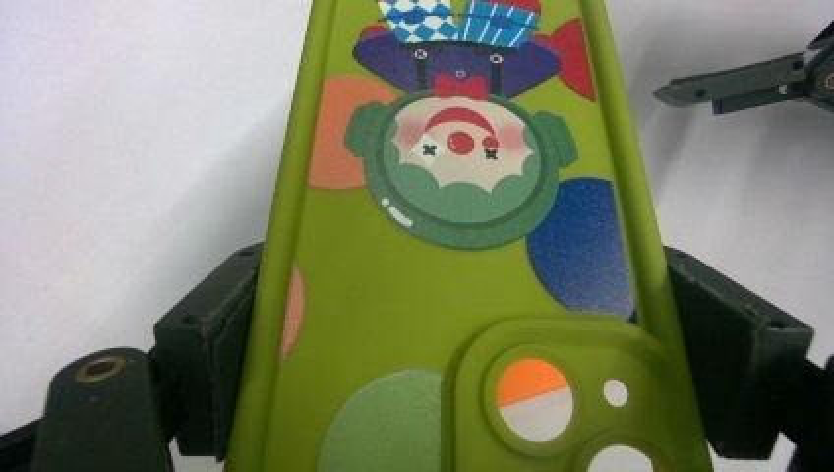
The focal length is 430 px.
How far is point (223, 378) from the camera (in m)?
0.06
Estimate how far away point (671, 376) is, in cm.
6.6
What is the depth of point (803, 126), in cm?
23.8
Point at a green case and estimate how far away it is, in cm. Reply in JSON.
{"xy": [467, 341], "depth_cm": 6.8}
